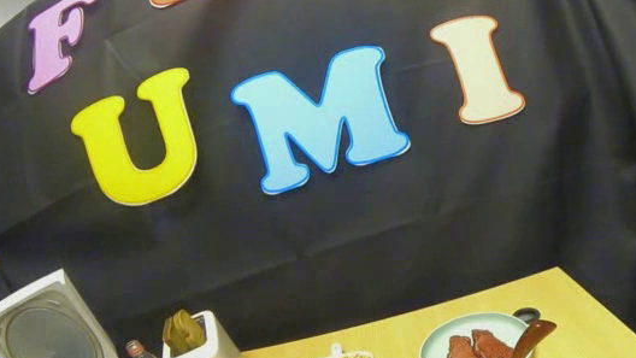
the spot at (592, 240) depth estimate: 71.4 centimeters
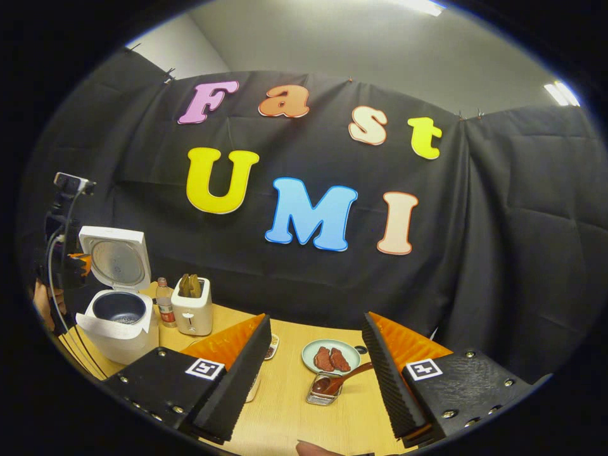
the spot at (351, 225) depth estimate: 80.0 centimeters
